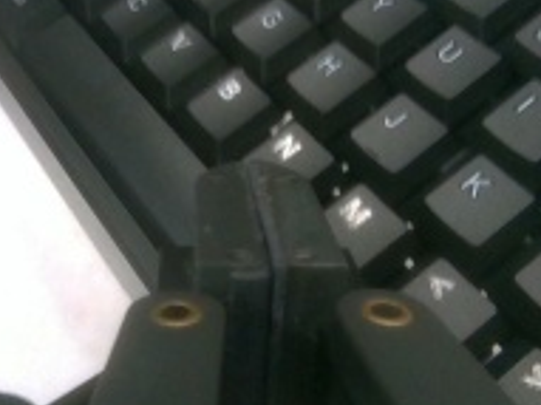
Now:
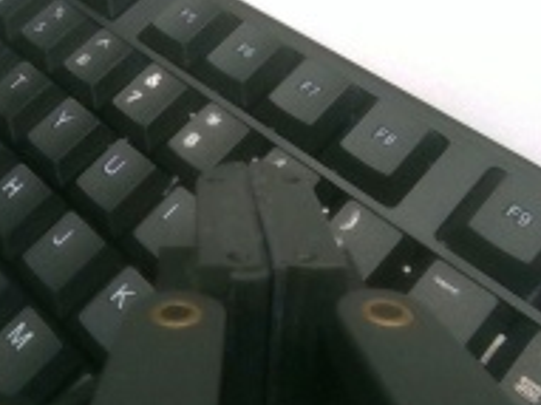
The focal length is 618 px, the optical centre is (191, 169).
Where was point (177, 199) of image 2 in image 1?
[532, 93]
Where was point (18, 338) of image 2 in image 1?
[353, 214]
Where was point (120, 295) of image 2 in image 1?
[473, 184]
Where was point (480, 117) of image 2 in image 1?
out of view
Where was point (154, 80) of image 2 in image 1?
out of view
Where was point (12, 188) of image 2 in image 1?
[329, 66]
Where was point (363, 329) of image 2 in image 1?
on the gripper
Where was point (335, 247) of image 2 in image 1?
on the gripper
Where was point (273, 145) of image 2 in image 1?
out of view
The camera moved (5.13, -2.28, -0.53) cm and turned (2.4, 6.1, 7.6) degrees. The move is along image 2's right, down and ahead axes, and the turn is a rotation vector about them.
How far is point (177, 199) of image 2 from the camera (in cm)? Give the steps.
Same point in image 1: (532, 93)
Lens distortion: small
Corrected for the turn = (532, 93) rotated by (-2.4, -6.1, -7.6) degrees = (439, 84)
Parallax in x = 439 − 177 = 262 px
Pixels from centre = 439 − 191 = 248 px
Depth = (focal length × move right − pixels from centre × move ahead) ÷ parallax = (618 × 5.13 − 248 × (-0.53)) ÷ 262 = (3170.34 − (-131.44)) ÷ 262 = 3301.78 ÷ 262 = 12.6 cm
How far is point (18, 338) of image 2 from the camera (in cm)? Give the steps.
Same point in image 1: (353, 214)
Lens distortion: small
Corrected for the turn = (353, 214) rotated by (-2.4, -6.1, -7.6) degrees = (291, 222)
Parallax in x = 291 − 18 = 273 px
Pixels from centre = 291 − 191 = 100 px
Depth = (focal length × move right − pixels from centre × move ahead) ÷ parallax = (618 × 5.13 − 100 × (-0.53)) ÷ 273 = (3170.34 − (-53)) ÷ 273 = 3223.34 ÷ 273 = 11.8 cm
